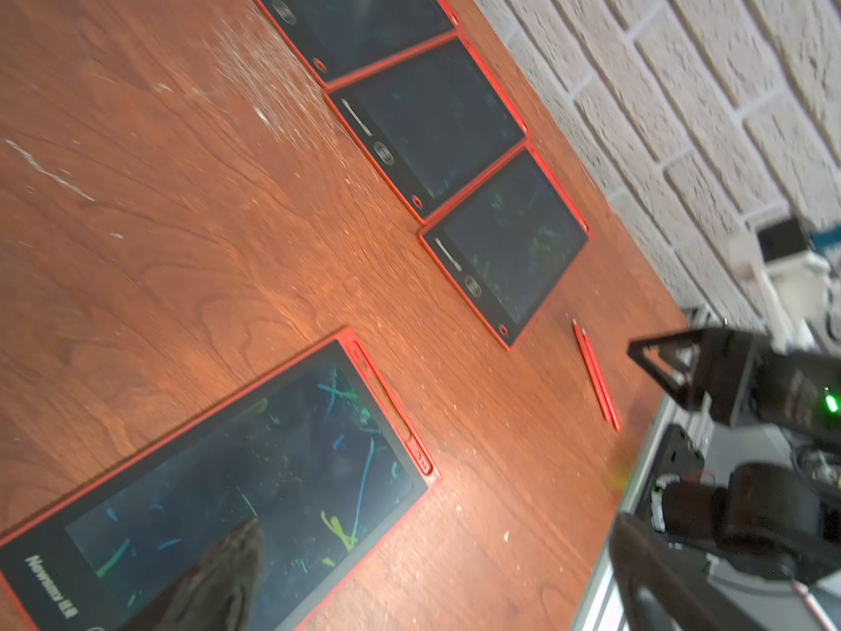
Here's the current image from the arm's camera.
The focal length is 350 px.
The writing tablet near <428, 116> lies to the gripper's left.
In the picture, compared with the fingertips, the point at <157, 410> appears higher.
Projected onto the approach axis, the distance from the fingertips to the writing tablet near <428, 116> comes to 36.5 cm.
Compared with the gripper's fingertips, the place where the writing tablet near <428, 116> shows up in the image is higher.
